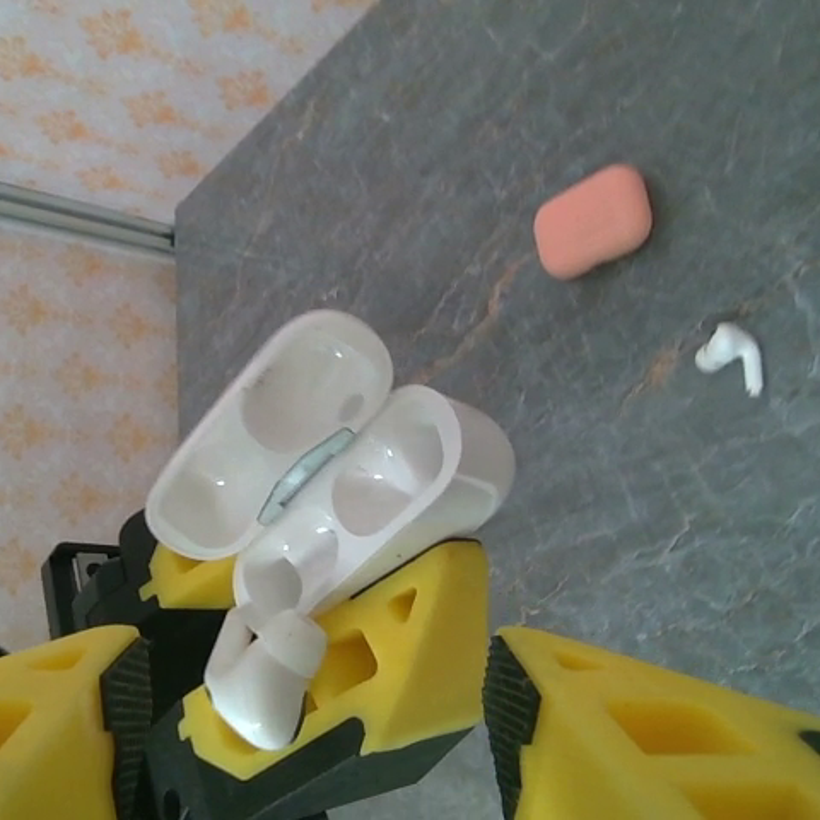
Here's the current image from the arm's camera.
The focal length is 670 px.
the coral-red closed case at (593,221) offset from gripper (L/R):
right 14.0 centimetres
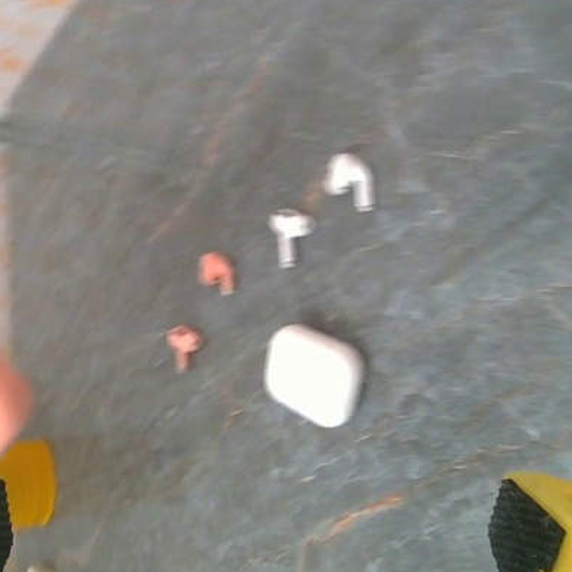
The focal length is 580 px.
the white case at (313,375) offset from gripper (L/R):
right 3.3 centimetres
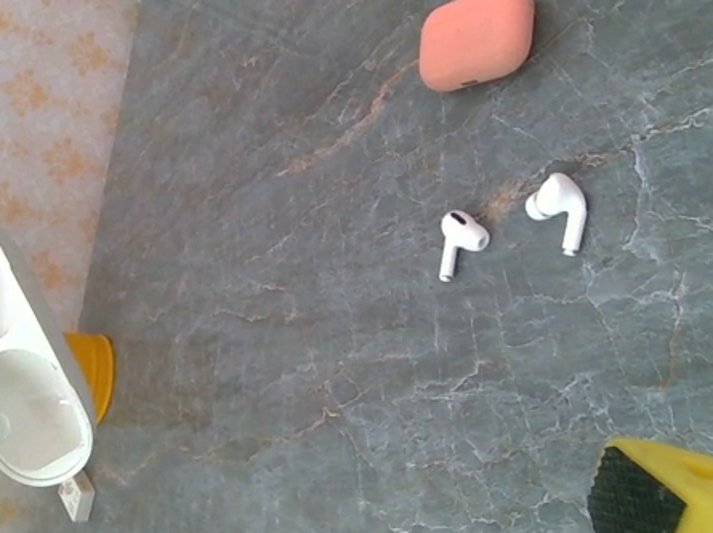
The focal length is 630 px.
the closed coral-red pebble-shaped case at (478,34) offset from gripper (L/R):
right 9.2 centimetres
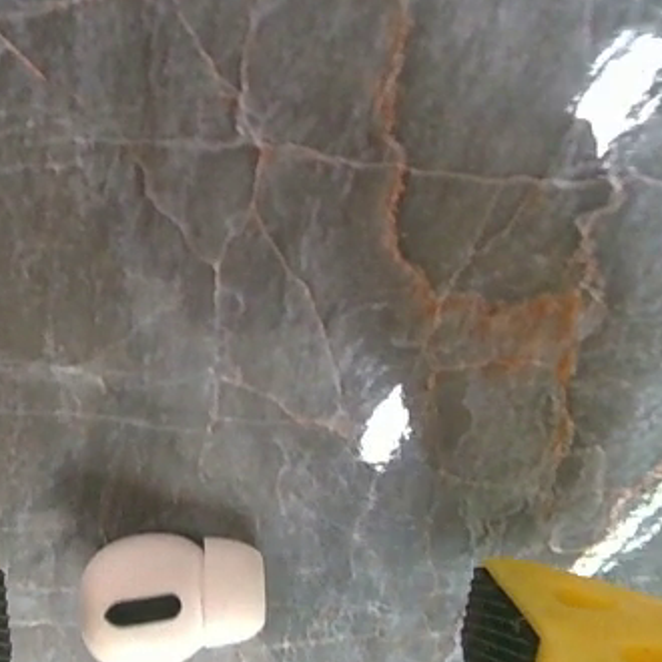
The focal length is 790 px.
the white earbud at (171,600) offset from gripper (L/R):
left 0.7 centimetres
